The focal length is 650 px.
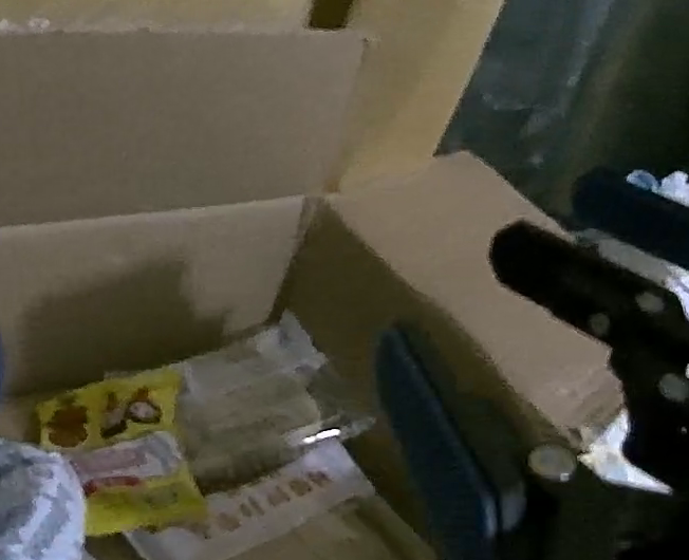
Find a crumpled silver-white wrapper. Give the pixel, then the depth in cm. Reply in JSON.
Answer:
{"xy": [25, 505], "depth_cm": 22.4}

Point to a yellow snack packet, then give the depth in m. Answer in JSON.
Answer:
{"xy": [120, 452], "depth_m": 0.306}

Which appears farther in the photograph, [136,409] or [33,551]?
[136,409]

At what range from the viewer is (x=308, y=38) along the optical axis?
308mm

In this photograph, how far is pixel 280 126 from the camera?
1.117 ft

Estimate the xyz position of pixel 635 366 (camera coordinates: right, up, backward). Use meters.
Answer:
(0.062, -0.020, -0.127)

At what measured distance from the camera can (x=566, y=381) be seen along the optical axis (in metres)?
0.307

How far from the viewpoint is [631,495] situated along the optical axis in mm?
84

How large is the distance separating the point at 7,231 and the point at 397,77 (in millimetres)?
229

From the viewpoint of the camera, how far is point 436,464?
0.318 ft

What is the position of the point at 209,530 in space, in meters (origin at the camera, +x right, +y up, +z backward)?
(-0.061, -0.128, -0.305)

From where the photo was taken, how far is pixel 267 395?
385 millimetres

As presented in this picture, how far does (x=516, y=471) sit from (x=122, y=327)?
1.068ft

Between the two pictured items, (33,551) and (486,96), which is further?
(486,96)

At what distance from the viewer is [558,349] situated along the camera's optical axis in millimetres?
322

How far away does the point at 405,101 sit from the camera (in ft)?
1.218

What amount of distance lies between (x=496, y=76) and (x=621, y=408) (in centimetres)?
50.9

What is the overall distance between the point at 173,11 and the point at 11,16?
0.243 ft

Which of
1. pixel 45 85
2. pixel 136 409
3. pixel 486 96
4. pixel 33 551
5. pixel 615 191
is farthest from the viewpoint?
pixel 486 96
